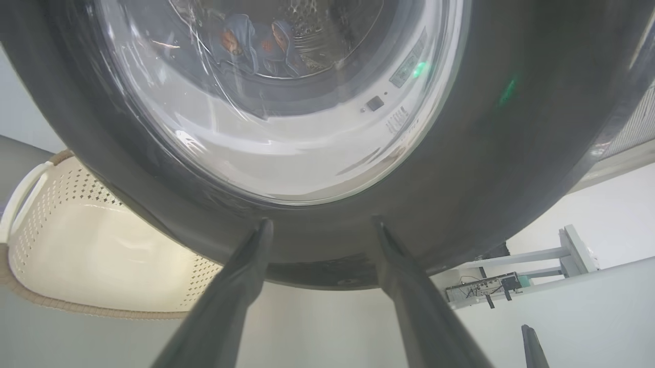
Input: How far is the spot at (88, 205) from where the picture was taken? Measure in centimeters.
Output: 42.4 cm
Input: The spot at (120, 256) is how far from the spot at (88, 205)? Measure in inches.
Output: 4.4 in
